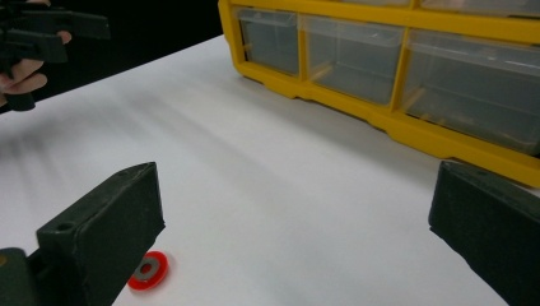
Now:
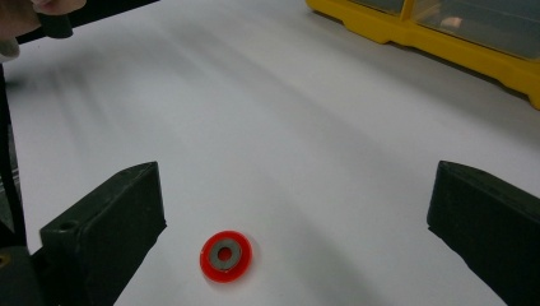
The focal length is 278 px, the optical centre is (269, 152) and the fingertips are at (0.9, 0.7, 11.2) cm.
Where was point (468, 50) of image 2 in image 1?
[345, 100]
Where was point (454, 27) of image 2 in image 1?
[335, 84]
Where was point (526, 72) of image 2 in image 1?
[379, 114]
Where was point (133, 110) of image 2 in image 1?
[83, 167]
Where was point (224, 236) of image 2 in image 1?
[147, 255]
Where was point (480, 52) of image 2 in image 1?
[352, 102]
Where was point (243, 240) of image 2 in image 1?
[163, 257]
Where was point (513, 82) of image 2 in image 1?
[375, 121]
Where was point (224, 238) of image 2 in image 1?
[147, 257]
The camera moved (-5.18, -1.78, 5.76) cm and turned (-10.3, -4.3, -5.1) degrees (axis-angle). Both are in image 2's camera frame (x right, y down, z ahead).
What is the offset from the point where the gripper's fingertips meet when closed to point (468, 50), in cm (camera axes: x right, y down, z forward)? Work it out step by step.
Match in image 1: (345, 100)
Lens distortion: small
Corrected for the turn = (345, 100) rotated by (10.3, 4.3, 5.1) degrees = (380, 53)
Parallax in x = 380 - 468 = -88 px
Pixels from centre = 380 - 269 = 111 px
Depth = (focal length · move right - pixels from centre · move ahead) / parallax = (278 · (-5.18) - 111 · 5.76) / (-88) = (-1440.04 - 639.36) / (-88) = -2079.4 / (-88) = 23.6 cm
Right of the camera ≈ 17.1 cm
Down from the camera ≈ -8.8 cm
From the fingertips = (right, down, depth) - fingertips = (17.1, -8.8, 23.6) - (0.9, 0.7, 11.2) = (16.2, -9.5, 12.4) cm
If I closed now, would that point be between the fingertips? no
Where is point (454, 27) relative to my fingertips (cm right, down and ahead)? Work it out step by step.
Match in image 1: (335, 84)
Lens distortion: small
Corrected for the turn = (335, 84) rotated by (10.3, 4.3, 5.1) degrees = (371, 34)
Parallax in x = 371 - 454 = -83 px
Pixels from centre = 371 - 269 = 102 px
Depth = (focal length · move right - pixels from centre · move ahead) / parallax = (278 · (-5.18) - 102 · 5.76) / (-83) = (-1440.04 - 587.52) / (-83) = -2027.56 / (-83) = 24.4 cm
Right of the camera ≈ 16.4 cm
Down from the camera ≈ -11.2 cm
From the fingertips = (right, down, depth) - fingertips = (16.4, -11.2, 24.4) - (0.9, 0.7, 11.2) = (15.5, -11.9, 13.2) cm
If I closed now, would that point be between the fingertips? no
